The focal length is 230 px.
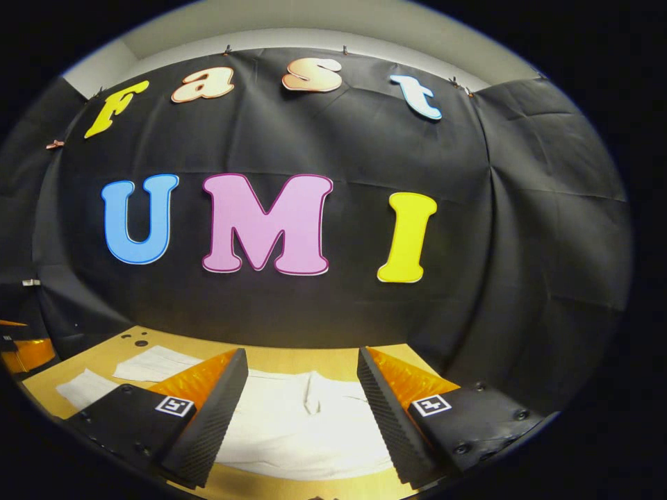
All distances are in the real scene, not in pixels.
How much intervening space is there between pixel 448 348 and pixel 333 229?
0.674 metres

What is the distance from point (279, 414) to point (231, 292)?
15.43 inches

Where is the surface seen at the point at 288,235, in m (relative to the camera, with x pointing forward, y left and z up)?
(0.550, 0.112, 0.041)

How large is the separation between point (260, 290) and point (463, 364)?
780 mm

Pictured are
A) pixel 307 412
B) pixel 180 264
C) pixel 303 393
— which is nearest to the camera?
pixel 307 412

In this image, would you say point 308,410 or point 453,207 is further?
point 453,207

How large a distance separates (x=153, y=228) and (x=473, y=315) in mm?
1103

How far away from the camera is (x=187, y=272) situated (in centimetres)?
52.8

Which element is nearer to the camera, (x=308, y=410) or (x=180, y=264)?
(x=308, y=410)

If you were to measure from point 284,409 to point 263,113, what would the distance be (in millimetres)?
836

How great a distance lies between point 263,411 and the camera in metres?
0.332

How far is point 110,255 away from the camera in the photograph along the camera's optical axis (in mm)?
459

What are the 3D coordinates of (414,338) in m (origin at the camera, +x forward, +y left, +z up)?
(0.718, -0.307, -0.357)

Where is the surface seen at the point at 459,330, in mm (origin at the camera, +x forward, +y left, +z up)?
(693, -490, -333)

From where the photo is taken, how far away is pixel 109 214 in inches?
16.44

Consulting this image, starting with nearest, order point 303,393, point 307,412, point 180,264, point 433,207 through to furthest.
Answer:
point 307,412
point 303,393
point 180,264
point 433,207

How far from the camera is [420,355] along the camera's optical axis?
71.9 centimetres

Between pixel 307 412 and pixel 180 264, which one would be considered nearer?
pixel 307 412

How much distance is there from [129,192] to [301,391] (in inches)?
31.38

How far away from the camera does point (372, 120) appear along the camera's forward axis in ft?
1.795

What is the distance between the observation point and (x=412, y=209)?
602 mm

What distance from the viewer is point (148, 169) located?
17.50 inches

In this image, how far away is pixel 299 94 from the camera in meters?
0.496
